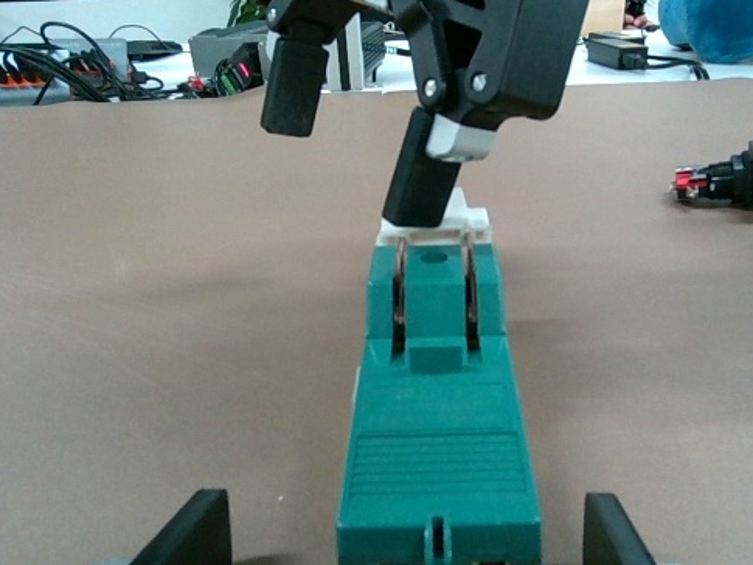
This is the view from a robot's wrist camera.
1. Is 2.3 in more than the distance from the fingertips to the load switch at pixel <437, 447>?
yes
